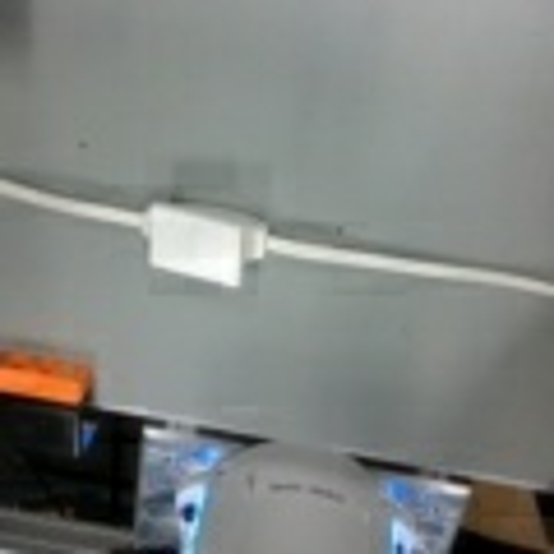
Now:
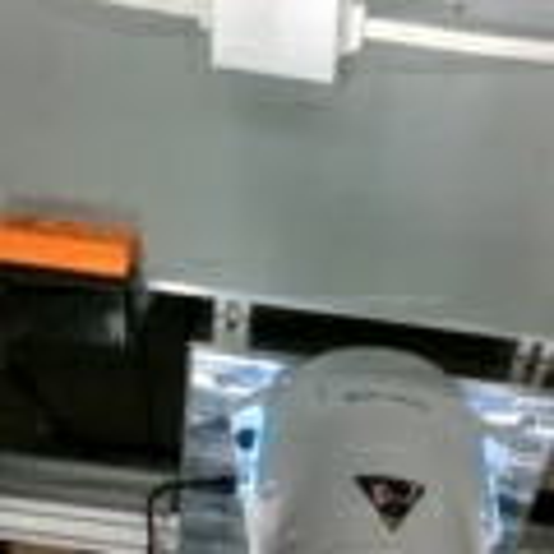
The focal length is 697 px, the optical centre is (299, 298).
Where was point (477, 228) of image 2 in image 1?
[362, 380]
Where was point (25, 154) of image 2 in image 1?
[5, 306]
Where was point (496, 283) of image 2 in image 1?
[378, 422]
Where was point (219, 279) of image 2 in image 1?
[158, 405]
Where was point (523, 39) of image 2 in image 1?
[388, 256]
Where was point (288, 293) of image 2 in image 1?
[214, 418]
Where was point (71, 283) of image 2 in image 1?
[36, 407]
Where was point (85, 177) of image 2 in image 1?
[52, 325]
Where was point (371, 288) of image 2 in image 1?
[280, 419]
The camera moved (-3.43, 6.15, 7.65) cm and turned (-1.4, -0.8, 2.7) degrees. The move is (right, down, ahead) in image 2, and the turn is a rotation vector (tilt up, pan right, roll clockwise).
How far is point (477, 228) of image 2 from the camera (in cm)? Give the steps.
In image 1: (362, 380)
Lens distortion: small
With the camera's turn undone = (362, 380) rotated by (1.4, 0.8, -2.7) degrees = (375, 360)
Parallax in y = 360 − 228 = 132 px
Pixels from centre = 360 − 298 = 62 px
Depth = (focal length × move down − pixels from centre × move ahead) ÷ parallax = (697 × 6.15 − 62 × 7.65) ÷ 132 = (4286.55 − 474.3) ÷ 132 = 3812.25 ÷ 132 = 28.9 cm
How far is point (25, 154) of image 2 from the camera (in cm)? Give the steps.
In image 1: (5, 306)
Lens distortion: small
With the camera's turn undone = (5, 306) rotated by (1.4, 0.8, -2.7) degrees = (17, 303)
Parallax in y = 303 − 154 = 149 px
Pixels from centre = 303 − 298 = 5 px
Depth = (focal length × move down − pixels from centre × move ahead) ÷ parallax = (697 × 6.15 − 5 × 7.65) ÷ 149 = (4286.55 − 38.25) ÷ 149 = 4248.3 ÷ 149 = 28.5 cm
